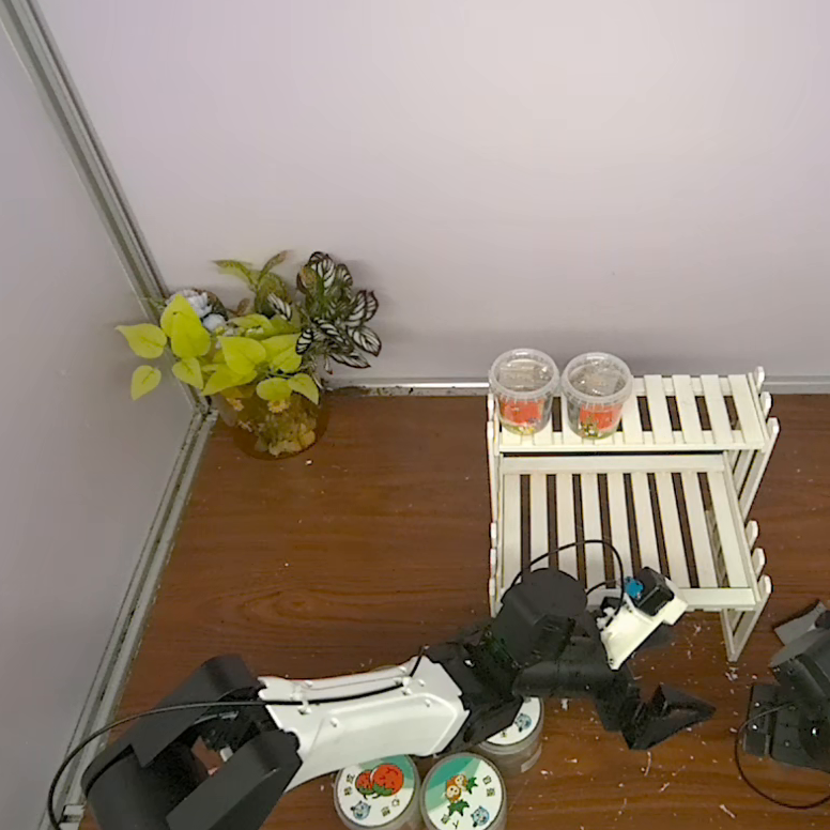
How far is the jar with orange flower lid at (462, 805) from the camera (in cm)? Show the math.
True span ≈ 8.5 cm
Edges: (419, 805), (506, 805)
Apparent span = 506 - 419 = 87 px
Focal length ≈ 780 px
Distance = focal length · true span / apparent span = 780 · 8.5 / 87 = 76.2 cm
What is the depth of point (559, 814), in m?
0.832
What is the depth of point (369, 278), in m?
1.178
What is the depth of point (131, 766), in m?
0.469
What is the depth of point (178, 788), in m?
0.467
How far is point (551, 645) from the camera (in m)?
0.662
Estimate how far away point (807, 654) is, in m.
0.617
